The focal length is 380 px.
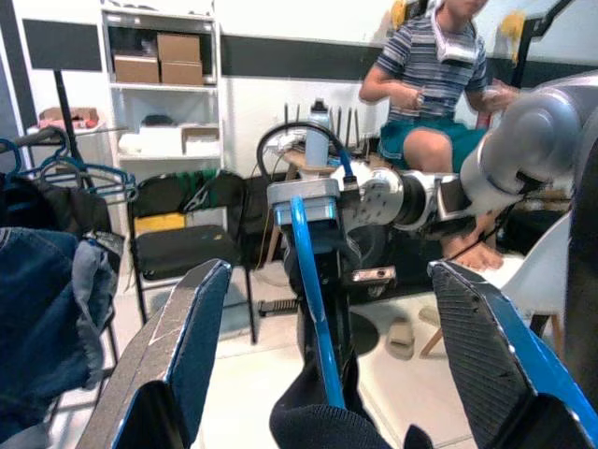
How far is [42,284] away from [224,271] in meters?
0.462

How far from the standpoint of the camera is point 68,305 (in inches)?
19.44

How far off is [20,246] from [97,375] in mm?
215

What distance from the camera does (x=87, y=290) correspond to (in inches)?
20.50

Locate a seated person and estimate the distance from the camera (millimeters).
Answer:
(440, 84), 1430 millimeters

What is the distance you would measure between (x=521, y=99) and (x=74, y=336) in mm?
585

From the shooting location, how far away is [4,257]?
1.370 ft

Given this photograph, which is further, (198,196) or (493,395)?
(198,196)

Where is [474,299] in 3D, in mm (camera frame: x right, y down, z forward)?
(39, 18, 87)

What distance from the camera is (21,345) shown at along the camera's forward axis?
17.25 inches

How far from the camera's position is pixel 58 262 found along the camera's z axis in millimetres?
479

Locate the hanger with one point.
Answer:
[314,298]

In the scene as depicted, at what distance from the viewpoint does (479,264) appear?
1307mm

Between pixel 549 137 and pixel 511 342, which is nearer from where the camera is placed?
pixel 511 342

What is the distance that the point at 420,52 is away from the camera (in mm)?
1411

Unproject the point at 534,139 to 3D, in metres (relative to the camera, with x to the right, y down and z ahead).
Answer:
(0.180, -0.064, 0.294)

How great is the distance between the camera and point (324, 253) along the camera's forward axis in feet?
0.927

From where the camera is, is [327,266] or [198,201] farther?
[198,201]
